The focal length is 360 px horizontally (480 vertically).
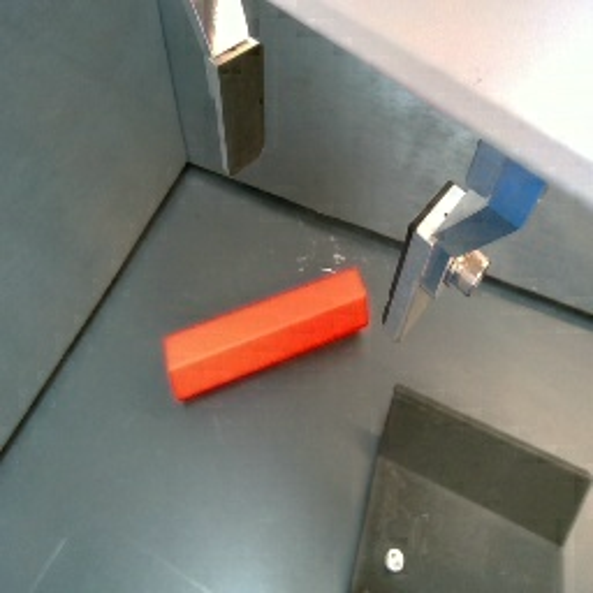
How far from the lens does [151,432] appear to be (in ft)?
0.883

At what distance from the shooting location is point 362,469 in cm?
25.5

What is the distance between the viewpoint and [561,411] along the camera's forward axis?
0.270m

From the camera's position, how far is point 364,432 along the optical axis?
0.876ft

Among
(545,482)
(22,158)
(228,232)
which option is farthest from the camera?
(228,232)

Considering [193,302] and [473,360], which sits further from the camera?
[193,302]

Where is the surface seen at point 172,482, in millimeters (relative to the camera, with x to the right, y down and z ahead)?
(-82, 97, 254)

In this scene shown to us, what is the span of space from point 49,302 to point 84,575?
0.507 feet

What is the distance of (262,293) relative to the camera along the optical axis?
322mm

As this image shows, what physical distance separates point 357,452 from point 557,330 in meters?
0.190

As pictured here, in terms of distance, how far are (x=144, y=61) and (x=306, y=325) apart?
0.266 metres

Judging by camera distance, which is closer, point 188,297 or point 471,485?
point 471,485

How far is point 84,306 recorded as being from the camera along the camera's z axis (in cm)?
30.3

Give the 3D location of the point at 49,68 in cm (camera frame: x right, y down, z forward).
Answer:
(-20.0, -14.5, 30.0)

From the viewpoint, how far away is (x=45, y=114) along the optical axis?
295 mm

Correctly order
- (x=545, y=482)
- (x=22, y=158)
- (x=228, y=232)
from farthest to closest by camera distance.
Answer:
1. (x=228, y=232)
2. (x=22, y=158)
3. (x=545, y=482)

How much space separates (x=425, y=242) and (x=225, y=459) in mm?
200

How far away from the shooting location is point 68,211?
0.301 meters

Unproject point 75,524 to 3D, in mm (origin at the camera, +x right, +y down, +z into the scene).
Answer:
(-145, 115, 243)

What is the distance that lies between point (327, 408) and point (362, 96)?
210mm

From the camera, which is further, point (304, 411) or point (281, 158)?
point (281, 158)

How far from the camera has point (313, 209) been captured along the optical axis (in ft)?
1.156

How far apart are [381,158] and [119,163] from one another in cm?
24.1
